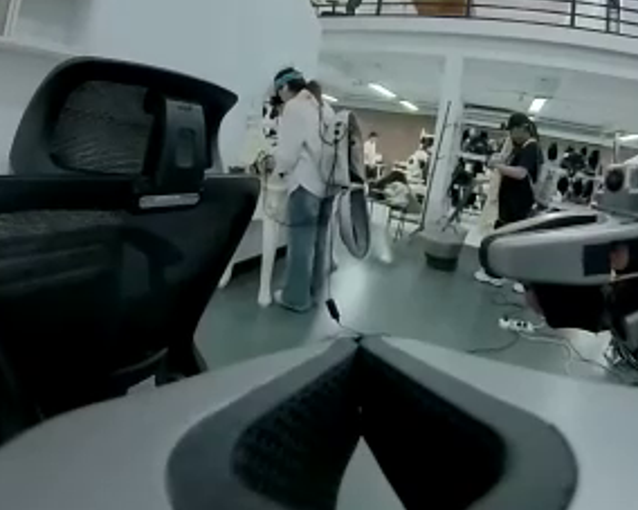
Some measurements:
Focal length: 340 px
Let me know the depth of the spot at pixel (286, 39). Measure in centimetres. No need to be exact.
It's roughly 216 cm from the lens.
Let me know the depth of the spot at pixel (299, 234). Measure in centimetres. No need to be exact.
Estimated at 207 cm.
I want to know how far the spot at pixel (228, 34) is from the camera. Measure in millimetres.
I'd estimate 1633 mm.
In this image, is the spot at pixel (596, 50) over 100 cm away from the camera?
Yes
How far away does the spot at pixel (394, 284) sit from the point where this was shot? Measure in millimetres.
Roughly 2947 mm.
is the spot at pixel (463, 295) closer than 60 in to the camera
No
